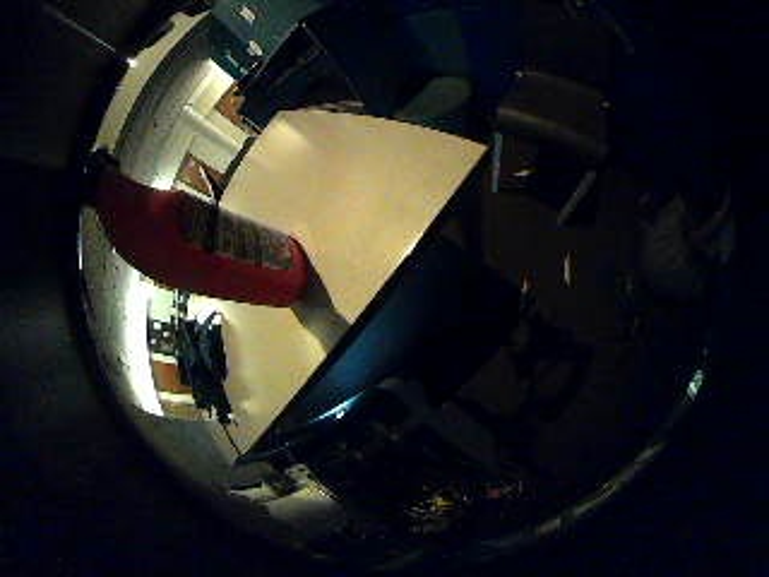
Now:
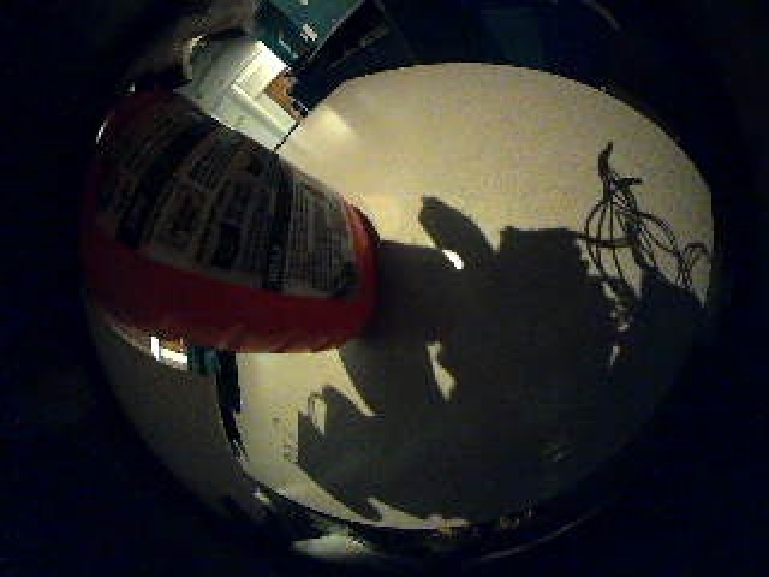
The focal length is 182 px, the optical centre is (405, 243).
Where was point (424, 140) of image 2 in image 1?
[295, 182]
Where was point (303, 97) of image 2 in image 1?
[251, 115]
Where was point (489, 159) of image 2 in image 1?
[309, 191]
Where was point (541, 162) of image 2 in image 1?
[323, 188]
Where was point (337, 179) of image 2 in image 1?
[265, 206]
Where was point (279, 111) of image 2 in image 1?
[231, 128]
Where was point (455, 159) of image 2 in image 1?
[300, 193]
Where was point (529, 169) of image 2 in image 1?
[318, 193]
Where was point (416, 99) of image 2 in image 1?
[301, 151]
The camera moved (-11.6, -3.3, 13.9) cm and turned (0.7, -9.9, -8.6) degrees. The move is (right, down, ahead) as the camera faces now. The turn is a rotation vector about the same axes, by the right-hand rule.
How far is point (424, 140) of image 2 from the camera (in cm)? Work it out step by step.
In image 1: (295, 182)
Lens distortion: too large to triangulate
Estimated depth ≈ 11.7 cm
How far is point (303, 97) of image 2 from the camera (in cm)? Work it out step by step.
In image 1: (251, 115)
Lens distortion: too large to triangulate
Estimated depth ≈ 175.8 cm
